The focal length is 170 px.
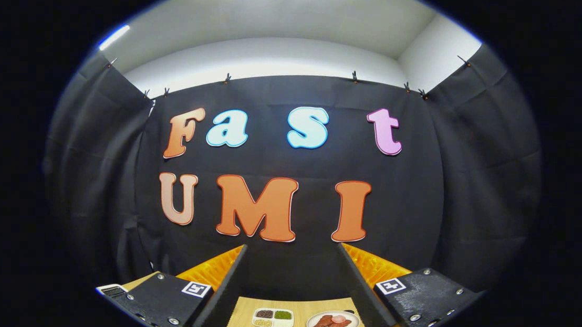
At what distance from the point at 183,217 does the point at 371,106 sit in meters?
1.236

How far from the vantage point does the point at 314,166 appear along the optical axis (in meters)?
0.746

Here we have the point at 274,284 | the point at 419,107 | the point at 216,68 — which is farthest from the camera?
the point at 216,68

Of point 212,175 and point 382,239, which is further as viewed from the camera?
point 212,175

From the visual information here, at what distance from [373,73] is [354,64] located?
0.211m

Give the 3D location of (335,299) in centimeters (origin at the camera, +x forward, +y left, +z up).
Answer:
(54.6, -21.6, -74.2)

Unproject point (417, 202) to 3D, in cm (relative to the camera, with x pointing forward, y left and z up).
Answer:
(66.6, -63.1, -21.0)

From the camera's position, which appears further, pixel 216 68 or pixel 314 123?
pixel 216 68

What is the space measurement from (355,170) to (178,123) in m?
1.073

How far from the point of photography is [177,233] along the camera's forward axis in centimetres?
73.1

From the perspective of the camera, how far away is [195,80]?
136.3 centimetres

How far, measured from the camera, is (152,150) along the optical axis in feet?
2.892

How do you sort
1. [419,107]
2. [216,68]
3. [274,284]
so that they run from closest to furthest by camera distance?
1. [274,284]
2. [419,107]
3. [216,68]

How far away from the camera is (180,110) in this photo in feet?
3.114

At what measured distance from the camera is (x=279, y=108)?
86.3 cm

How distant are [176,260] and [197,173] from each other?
64.4 cm

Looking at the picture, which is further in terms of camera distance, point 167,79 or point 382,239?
point 167,79

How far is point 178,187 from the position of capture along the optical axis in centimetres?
78.9

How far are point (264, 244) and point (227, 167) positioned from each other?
17.44 inches

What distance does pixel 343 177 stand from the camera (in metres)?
0.724

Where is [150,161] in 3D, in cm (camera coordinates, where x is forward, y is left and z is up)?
(86.3, 92.9, 3.6)

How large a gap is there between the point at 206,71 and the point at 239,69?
1.279 ft

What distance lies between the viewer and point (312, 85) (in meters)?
0.909
